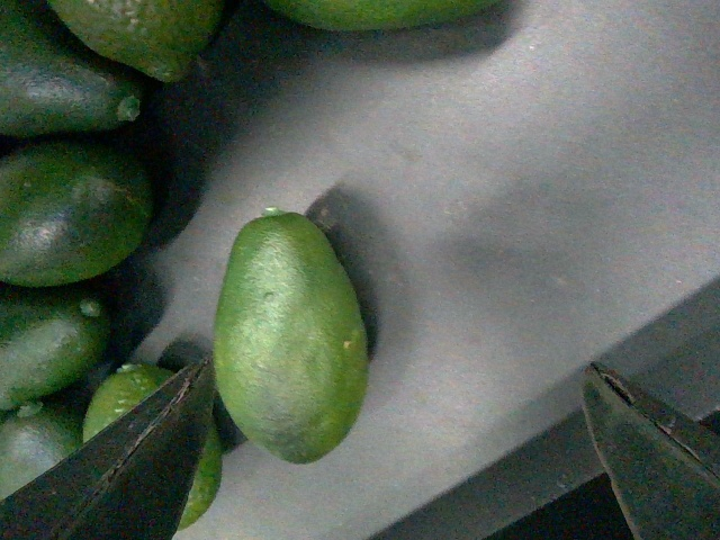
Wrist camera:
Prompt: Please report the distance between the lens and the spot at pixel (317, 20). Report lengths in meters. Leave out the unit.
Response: 0.141

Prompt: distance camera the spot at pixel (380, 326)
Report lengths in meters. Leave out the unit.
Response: 0.194

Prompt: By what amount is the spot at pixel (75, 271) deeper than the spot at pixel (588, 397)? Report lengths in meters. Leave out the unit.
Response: 0.083

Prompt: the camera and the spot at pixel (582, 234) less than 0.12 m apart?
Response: No.

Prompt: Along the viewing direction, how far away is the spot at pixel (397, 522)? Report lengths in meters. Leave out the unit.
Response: 0.217

